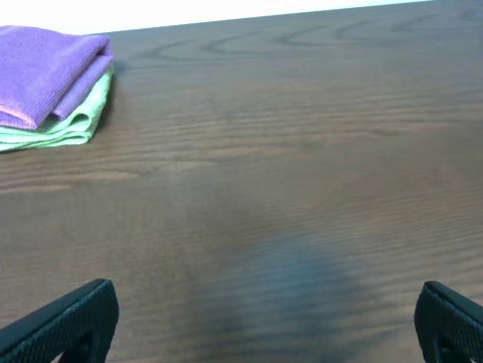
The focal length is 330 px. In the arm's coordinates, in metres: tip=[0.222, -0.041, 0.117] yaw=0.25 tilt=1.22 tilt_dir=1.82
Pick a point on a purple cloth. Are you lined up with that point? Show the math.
Purple cloth: at (30, 71)
Where the gripper would land, going straight down: below the image
Gap right in the image ≈ -0.240 m
Gap up in the image ≈ 0.271 m
Image right, in the arm's axes = (cos(yaw), sin(yaw)) = (cos(0.25), sin(0.25)) = (0.969, 0.247)
Image up, in the arm's axes = (-sin(yaw), cos(yaw)) = (-0.247, 0.969)
Move = gap right × image right + gap up × image up = -0.240 × (0.969, 0.247) + 0.271 × (-0.247, 0.969) = (-0.299, 0.203) m
Target = tip + move = (0.222, -0.041) + (-0.299, 0.203) = (-0.077, 0.162) m
Length of the move = √((-0.299)² + 0.203²) = 0.361 m
Lined up (within 0.02 m)? 0.361 ≥ 0.02, so no
